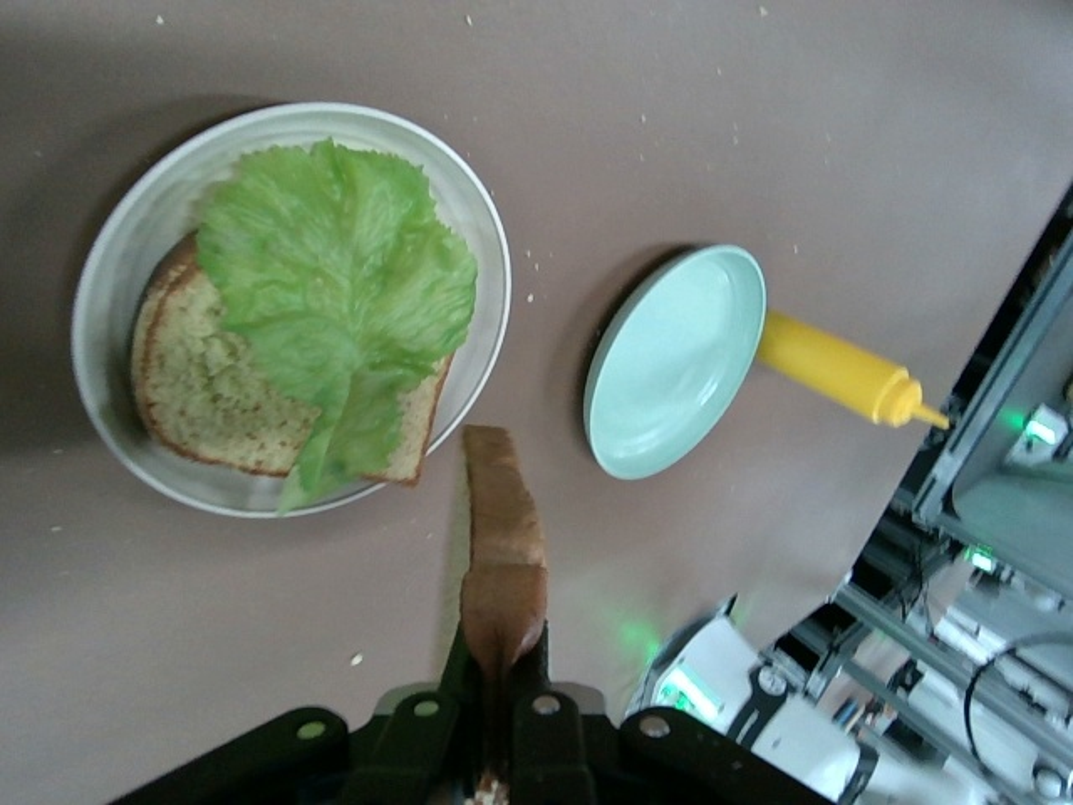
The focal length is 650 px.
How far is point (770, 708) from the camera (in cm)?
84.4
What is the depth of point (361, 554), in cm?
41.6
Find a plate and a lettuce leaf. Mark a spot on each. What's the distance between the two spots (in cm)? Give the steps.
Plate: pixel (676, 351), depth ≈ 53.2 cm
Lettuce leaf: pixel (341, 275), depth ≈ 28.5 cm
Gap across the image ≈ 19.8 cm
Depth gap = 53.2 − 28.5 = 24.7 cm
Total distance = √(gap across the image² + depth gap²) = √(19.8² + 24.7²) = 31.7 cm
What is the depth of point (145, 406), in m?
0.266
